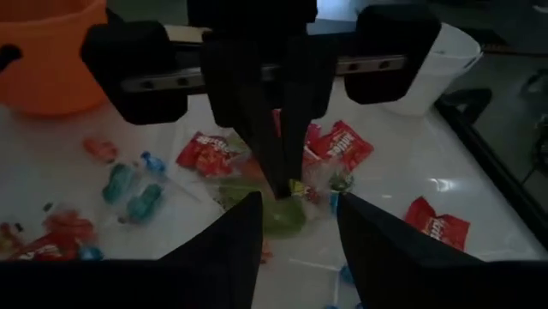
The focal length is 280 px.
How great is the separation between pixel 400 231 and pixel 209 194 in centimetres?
27.8

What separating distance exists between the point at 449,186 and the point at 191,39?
52.5 cm

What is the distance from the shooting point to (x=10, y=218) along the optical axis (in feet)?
0.911

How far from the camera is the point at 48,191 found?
0.302 meters

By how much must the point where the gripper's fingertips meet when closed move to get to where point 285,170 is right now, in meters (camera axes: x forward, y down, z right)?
(0.014, -0.012, -0.006)

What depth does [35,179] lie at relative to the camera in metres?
0.311

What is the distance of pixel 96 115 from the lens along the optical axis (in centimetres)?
39.1

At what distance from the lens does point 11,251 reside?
243 millimetres

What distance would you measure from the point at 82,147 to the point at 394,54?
0.369 metres

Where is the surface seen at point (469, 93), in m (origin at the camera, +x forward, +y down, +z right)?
(0.490, -0.109, 0.343)

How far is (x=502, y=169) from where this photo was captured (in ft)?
1.290

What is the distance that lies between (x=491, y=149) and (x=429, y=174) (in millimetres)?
116

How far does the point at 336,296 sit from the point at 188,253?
0.805 ft

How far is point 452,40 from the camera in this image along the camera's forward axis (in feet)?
1.491

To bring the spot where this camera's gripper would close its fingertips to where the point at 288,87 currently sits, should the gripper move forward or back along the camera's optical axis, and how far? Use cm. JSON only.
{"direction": "forward", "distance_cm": 2.9}

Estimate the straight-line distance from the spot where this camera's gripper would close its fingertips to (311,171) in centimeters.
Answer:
24.9

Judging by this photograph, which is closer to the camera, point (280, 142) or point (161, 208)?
point (280, 142)

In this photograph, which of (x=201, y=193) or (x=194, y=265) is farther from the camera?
(x=201, y=193)

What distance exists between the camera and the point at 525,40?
294.2 centimetres

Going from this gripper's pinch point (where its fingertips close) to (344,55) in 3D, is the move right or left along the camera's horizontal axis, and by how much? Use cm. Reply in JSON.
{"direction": "right", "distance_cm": 2.9}

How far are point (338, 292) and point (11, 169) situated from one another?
0.385m

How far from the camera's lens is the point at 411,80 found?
0.176m

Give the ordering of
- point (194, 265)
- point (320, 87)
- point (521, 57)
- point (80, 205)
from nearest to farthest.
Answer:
point (194, 265), point (320, 87), point (80, 205), point (521, 57)

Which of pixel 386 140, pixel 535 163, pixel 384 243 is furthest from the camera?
pixel 535 163

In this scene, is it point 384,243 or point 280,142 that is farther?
point 280,142

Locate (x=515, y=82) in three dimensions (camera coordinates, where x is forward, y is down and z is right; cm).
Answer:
(239.7, -63.2, 207.2)

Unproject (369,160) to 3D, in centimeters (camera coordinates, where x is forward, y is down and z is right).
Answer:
(39.6, 0.6, 13.2)
